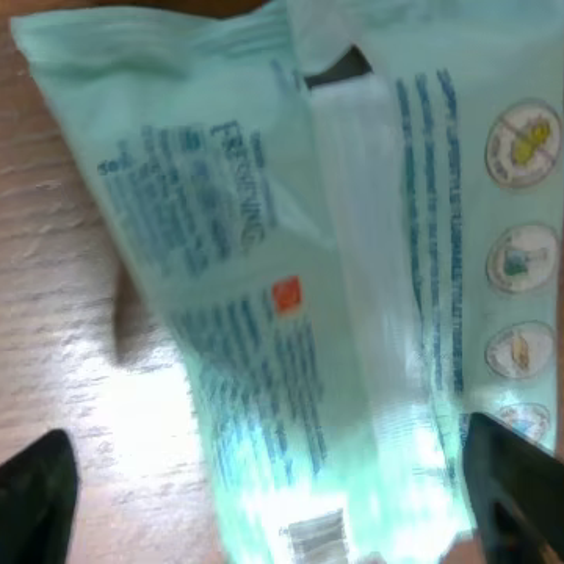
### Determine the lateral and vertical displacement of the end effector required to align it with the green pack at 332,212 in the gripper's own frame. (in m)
Jog 0.014 meters right and 0.044 meters up.

